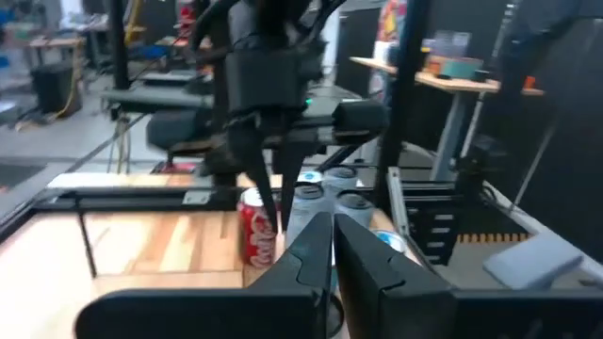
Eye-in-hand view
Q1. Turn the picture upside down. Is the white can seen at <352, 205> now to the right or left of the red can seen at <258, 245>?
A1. left

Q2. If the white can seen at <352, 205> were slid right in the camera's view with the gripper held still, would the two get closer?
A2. no

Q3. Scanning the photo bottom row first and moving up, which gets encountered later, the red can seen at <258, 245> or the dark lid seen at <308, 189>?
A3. the dark lid

